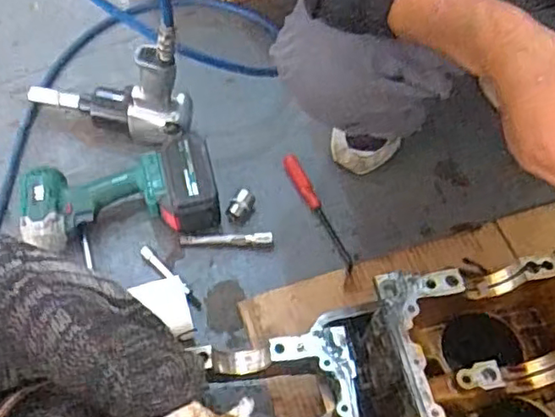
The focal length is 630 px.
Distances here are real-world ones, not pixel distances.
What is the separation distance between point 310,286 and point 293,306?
36mm

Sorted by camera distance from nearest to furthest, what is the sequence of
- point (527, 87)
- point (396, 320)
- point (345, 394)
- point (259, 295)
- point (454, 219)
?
point (527, 87) → point (396, 320) → point (345, 394) → point (259, 295) → point (454, 219)

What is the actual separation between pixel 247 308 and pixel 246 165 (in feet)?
0.75

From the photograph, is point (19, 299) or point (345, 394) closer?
point (19, 299)

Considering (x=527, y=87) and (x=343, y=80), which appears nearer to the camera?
(x=527, y=87)

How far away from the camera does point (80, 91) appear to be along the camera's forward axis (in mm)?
951

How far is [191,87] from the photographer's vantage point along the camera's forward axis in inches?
40.81

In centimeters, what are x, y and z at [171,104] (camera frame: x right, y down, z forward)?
(-15.0, -14.6, 88.2)

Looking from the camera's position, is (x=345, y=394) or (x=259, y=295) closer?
(x=345, y=394)

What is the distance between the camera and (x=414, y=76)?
23.28 inches

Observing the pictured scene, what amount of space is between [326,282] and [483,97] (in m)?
0.36

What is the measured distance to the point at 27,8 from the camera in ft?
3.58

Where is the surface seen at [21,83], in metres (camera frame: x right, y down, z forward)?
(-0.416, -0.203, 1.014)

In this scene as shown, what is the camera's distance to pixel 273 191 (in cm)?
90.4

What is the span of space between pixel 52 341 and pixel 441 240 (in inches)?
29.50

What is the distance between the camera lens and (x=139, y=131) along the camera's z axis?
92.2cm

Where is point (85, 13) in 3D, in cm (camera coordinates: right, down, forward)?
(-32.7, -32.9, 106.7)

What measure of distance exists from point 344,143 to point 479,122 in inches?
7.72

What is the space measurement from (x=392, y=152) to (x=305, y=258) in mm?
217

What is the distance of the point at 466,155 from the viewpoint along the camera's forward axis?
931 mm

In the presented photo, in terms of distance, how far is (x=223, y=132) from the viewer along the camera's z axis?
3.231 ft

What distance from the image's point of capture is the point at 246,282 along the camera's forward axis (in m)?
0.85

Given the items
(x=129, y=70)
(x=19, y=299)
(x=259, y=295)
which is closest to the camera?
(x=19, y=299)
